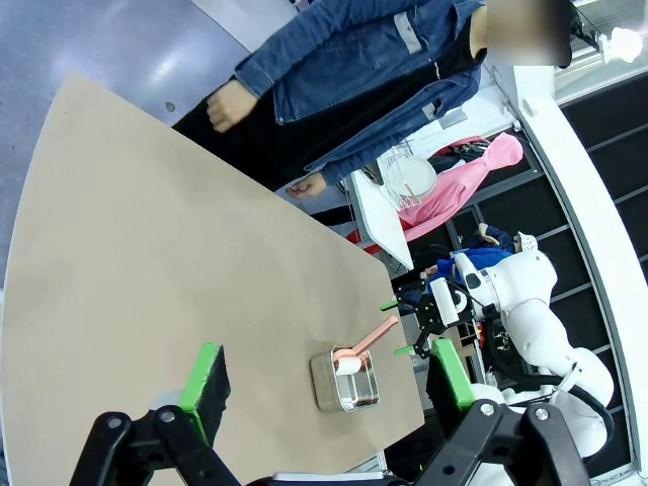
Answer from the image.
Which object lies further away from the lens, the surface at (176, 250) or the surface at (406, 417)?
The surface at (406, 417), I'd say.
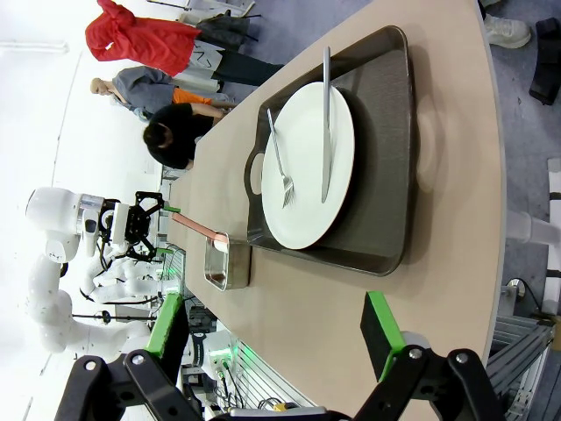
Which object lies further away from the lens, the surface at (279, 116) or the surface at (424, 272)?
The surface at (279, 116), I'd say.
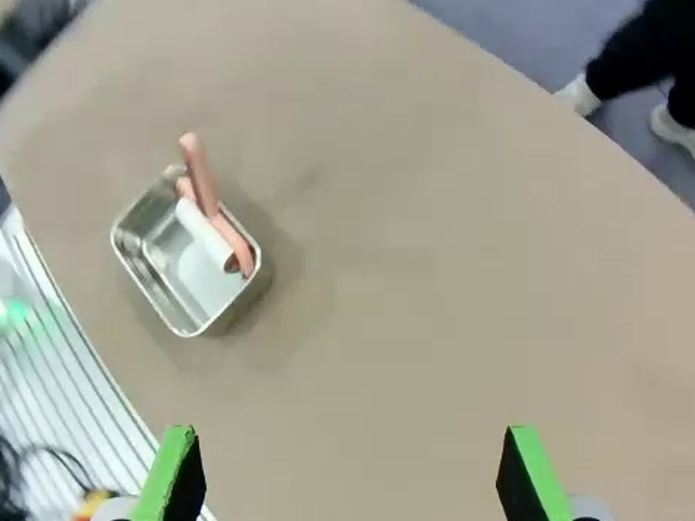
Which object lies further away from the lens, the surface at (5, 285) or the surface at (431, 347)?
The surface at (5, 285), I'd say.
